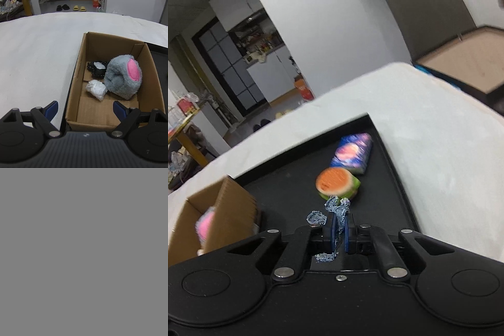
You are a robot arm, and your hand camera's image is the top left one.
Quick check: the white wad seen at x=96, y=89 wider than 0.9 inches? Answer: yep
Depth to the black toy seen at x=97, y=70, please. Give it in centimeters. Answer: The black toy seen at x=97, y=70 sits about 23.6 centimeters away.
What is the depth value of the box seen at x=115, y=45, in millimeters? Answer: 229 millimeters.
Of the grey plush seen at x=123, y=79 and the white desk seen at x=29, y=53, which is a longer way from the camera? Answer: That would be the white desk.
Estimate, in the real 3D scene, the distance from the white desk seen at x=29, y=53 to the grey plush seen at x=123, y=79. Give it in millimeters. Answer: I'd say 307 millimeters.
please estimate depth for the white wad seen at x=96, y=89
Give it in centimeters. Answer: About 19.7 centimeters from the camera.
